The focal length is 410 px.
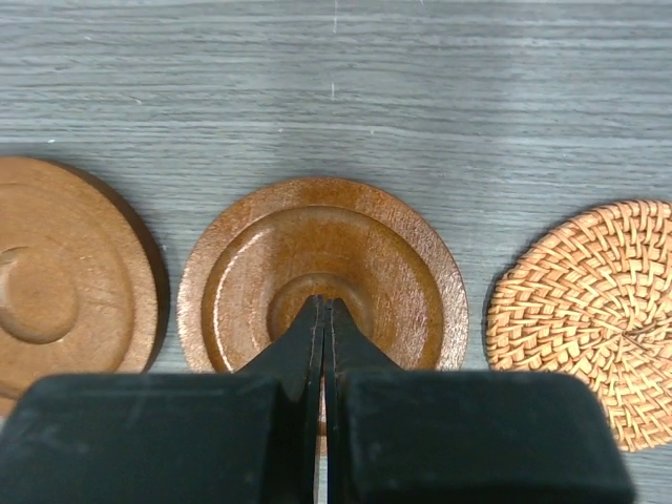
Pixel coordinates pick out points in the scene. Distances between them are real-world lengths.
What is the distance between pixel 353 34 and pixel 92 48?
0.317 ft

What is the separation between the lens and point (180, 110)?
0.154 meters

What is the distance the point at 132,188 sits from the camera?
160mm

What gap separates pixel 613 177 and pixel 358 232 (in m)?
0.095

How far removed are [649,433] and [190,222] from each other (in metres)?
0.196

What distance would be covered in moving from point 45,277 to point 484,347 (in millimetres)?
178

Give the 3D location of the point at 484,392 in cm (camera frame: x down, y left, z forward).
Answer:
(1.1, -1.3, 3.4)

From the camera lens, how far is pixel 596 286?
0.490 ft

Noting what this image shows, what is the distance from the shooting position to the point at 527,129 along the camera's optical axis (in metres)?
0.147

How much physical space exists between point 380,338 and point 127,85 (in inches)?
5.29

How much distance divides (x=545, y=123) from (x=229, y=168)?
0.116m

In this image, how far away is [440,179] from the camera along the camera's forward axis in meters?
0.152

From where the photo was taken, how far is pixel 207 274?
15.3cm

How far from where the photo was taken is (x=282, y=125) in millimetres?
152

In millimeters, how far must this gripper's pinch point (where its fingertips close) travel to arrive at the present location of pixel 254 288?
27

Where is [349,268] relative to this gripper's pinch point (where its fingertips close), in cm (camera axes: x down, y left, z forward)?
(-1.4, -0.9, 0.1)

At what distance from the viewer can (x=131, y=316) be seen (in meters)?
0.161

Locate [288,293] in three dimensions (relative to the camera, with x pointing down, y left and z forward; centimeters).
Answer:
(1.4, 1.6, 15.5)

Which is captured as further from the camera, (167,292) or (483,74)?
(167,292)

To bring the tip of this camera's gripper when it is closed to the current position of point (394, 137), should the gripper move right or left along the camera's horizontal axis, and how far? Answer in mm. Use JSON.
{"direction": "right", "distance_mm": 25}

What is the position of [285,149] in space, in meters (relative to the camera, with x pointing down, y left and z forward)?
(-0.040, 0.017, 0.154)

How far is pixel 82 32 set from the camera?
15.1 cm

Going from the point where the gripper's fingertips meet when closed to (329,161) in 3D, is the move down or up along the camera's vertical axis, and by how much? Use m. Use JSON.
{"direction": "up", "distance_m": 0.053}
